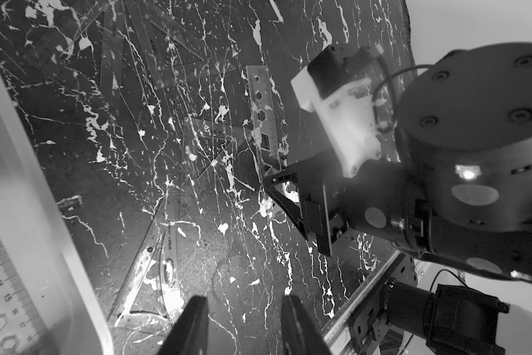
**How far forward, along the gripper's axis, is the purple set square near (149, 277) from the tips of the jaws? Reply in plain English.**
The axial distance from the jaws to the purple set square near (149, 277) is 91 mm.

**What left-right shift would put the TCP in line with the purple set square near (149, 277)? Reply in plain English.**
Centering the tool tip on the purple set square near (149, 277) calls for a sideways translation of 81 mm to the left.

